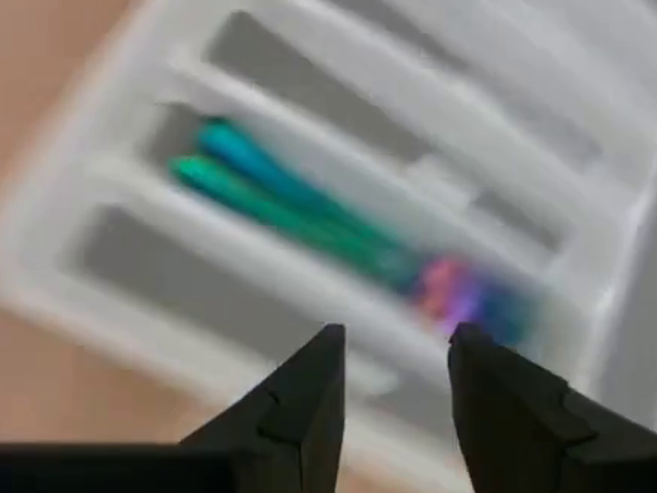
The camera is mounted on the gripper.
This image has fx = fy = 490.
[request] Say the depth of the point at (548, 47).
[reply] 0.269 metres
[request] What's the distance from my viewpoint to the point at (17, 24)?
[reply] 0.226 metres
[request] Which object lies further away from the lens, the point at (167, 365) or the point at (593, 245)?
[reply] the point at (593, 245)
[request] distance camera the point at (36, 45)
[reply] 0.227 metres
